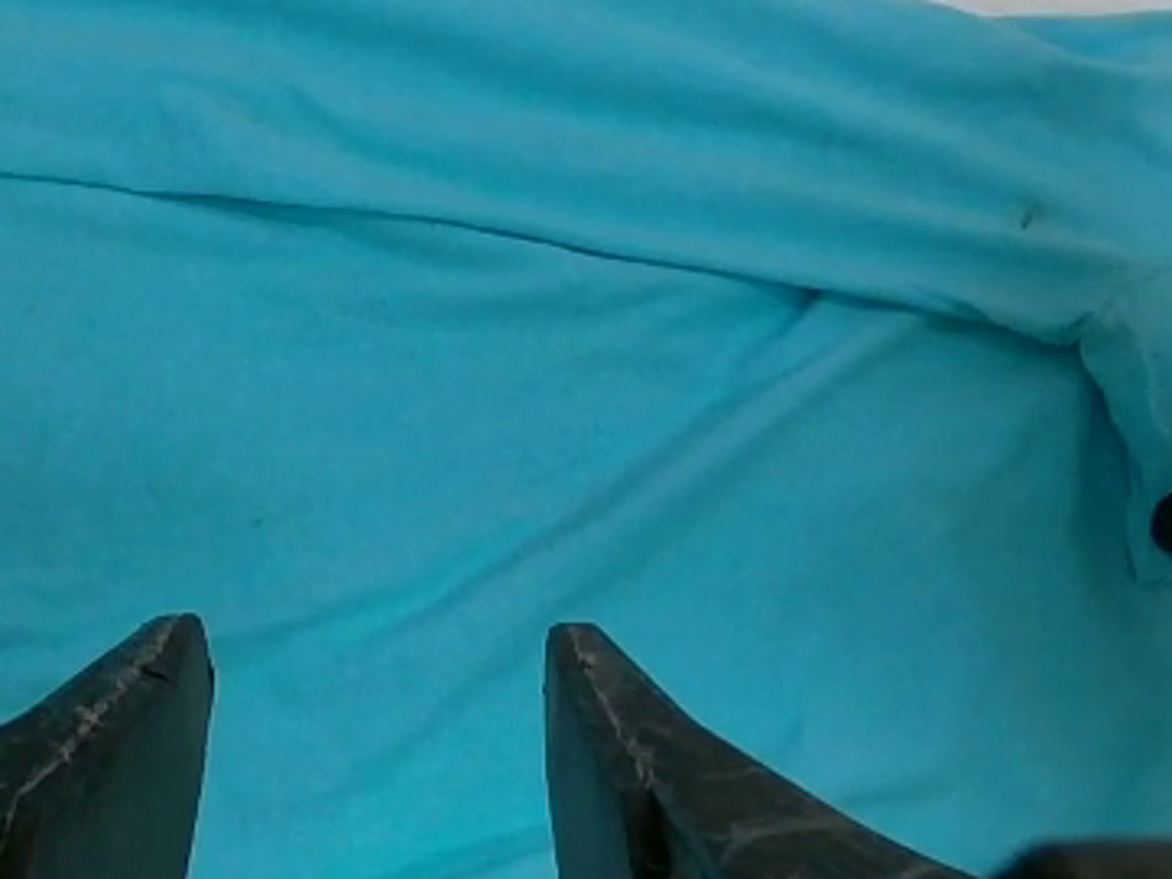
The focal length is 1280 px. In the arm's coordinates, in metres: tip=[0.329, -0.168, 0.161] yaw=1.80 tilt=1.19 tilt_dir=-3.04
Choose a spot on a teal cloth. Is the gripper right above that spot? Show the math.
Teal cloth: pixel (121, 218)
Going straight down, the gripper lands at: (203, 753)
Gap right in the picture ≈ -0.027 m
Gap up in the picture ≈ 0.126 m
Picture right, in the arm's axes = (cos(yaw), sin(yaw)) = (cos(1.80), sin(1.80)) = (-0.227, 0.974)
Picture up, in the arm's axes = (-sin(yaw), cos(yaw)) = (-0.974, -0.227)
Move = gap right × picture right + gap up × picture up = -0.027 × (-0.227, 0.974) + 0.126 × (-0.974, -0.227) = (-0.117, -0.055) m
Target = tip + move = (0.329, -0.168) + (-0.117, -0.055) = (0.212, -0.223) m
Distance to move = √((-0.117)² + (-0.055)²) = 0.129 m
Lined up (within 0.02 m)? 0.129 ≥ 0.02, so no
